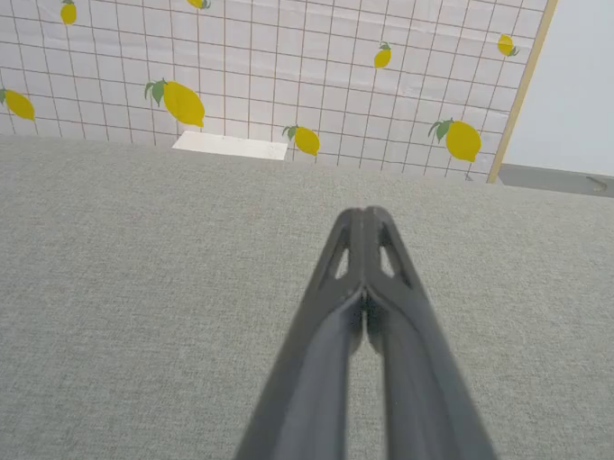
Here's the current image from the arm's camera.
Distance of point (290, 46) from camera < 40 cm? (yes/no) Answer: no
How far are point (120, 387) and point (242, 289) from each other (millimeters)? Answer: about 84 mm
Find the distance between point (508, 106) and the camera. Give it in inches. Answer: about 34.1 in
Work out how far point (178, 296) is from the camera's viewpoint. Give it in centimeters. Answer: about 27.1 cm
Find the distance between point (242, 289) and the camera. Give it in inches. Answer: about 11.0 in
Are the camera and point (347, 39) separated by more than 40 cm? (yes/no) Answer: yes
